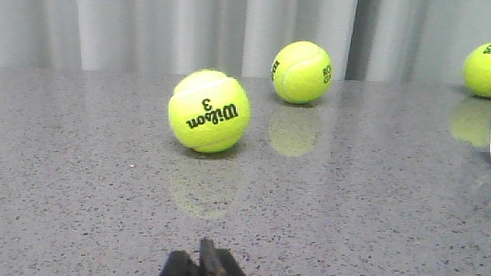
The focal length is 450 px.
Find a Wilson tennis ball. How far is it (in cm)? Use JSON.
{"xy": [477, 63], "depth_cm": 54.1}
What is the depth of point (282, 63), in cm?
49.4
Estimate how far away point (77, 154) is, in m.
0.37
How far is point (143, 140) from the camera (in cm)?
40.5
